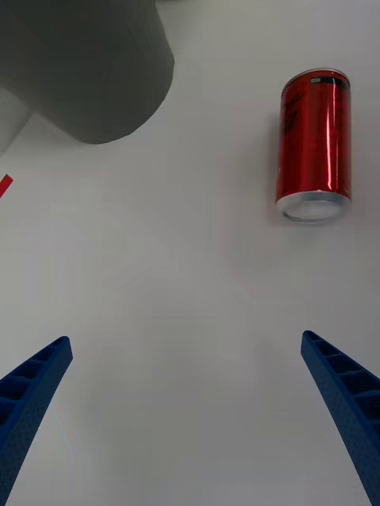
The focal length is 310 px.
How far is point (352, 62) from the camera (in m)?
0.272
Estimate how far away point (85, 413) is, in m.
0.268
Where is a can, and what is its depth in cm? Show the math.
Location: (313, 147)
Edges: (313, 69), (313, 221)
Size in the image = 221 - 69 = 152 px
Physical size ≈ 11.2 cm
Distance from the camera = focal length * physical size / size in the image = 310 * 11.2 / 152 = 22.8 cm
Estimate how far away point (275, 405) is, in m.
0.219
